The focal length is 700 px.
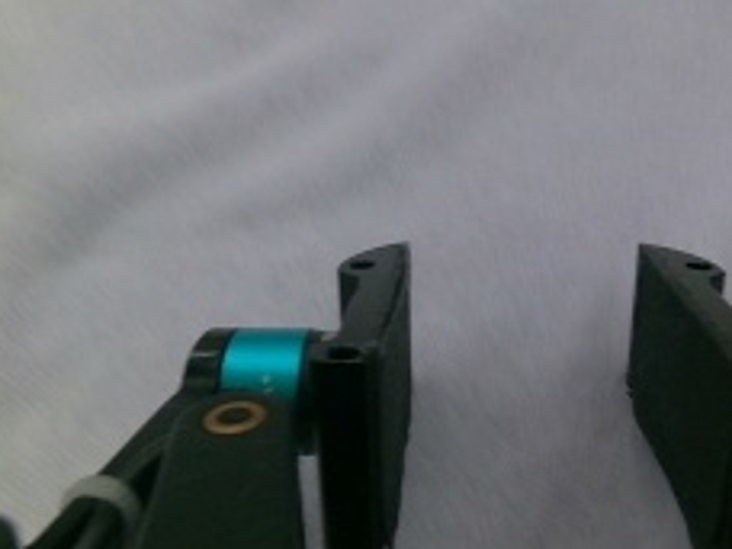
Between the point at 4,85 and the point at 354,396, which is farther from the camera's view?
the point at 4,85

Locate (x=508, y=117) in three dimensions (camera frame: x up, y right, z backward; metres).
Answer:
(0.033, 0.030, -0.142)

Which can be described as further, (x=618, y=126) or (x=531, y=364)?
(x=618, y=126)

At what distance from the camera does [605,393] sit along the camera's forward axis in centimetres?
11.0

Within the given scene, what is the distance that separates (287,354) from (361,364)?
1.4cm

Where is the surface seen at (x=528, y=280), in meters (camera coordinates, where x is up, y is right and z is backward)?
(-0.001, 0.029, -0.123)

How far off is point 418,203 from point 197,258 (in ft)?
0.141

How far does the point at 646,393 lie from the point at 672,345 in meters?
0.018

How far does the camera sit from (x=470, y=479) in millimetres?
107

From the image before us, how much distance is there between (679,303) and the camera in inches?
3.09

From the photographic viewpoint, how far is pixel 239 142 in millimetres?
150

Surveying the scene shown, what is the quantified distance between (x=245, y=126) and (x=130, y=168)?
2.5cm

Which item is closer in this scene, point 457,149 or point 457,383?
point 457,383

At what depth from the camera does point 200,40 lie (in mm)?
167

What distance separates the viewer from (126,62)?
0.167 meters

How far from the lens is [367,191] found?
138mm

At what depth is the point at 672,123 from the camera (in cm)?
13.5
